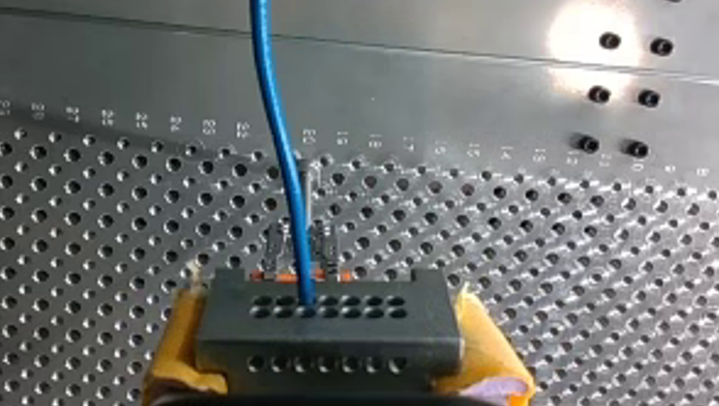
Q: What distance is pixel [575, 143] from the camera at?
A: 45.2 centimetres
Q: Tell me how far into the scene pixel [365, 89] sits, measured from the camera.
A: 43.3 centimetres
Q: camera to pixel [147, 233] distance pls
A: 45.0 centimetres
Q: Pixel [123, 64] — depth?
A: 42.0 centimetres
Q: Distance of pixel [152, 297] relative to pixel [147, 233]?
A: 4.5 centimetres
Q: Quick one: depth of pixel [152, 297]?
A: 46.6 centimetres
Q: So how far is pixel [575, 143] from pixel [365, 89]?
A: 13.1 centimetres
